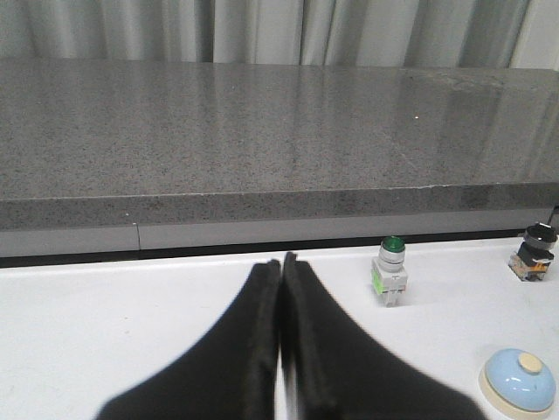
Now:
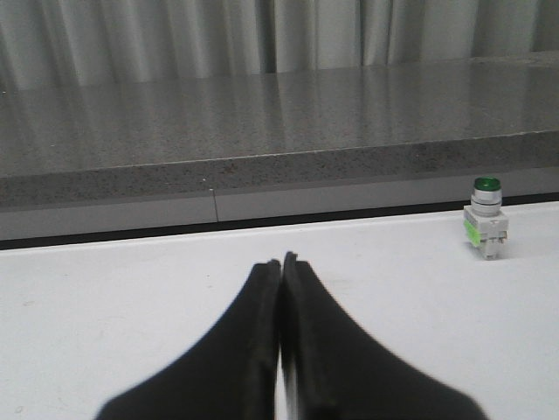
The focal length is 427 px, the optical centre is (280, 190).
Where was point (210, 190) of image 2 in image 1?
[133, 223]
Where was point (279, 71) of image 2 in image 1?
[216, 61]
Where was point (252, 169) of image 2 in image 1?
[178, 206]
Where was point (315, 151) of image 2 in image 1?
[242, 193]
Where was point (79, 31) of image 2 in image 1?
out of view
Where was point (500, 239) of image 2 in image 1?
[400, 290]
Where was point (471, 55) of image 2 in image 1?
[403, 64]
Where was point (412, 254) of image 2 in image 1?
hidden
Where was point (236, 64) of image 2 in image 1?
[171, 47]
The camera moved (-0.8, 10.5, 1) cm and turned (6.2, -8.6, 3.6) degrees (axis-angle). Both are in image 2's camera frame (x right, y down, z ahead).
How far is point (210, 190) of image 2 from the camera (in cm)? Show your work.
In image 1: (133, 223)
Lens distortion: small
Without the rotation = (133, 223) rotated by (-6.2, 8.6, -3.6) degrees = (204, 275)
Shift in y = 275 - 190 = 85 px
Pixels from centre = 275 - 190 = 85 px
Depth = (focal length · move down - pixels from centre · move ahead) / shift = (427 · 10.5 - 85 · 1) / 85 = (4483.5 - 85) / 85 = 4398.5 / 85 = 51.7 cm
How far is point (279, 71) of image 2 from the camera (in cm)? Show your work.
In image 1: (216, 61)
Lens distortion: small
Without the rotation = (216, 61) rotated by (-6.2, 8.6, -3.6) degrees = (275, 113)
Shift in y = 113 - 71 = 42 px
Pixels from centre = 113 - 190 = -77 px
Depth = (focal length · move down - pixels from centre · move ahead) / shift = (427 · 10.5 - (-77) · 1) / 42 = (4483.5 - (-77)) / 42 = 4560.5 / 42 = 108.6 cm
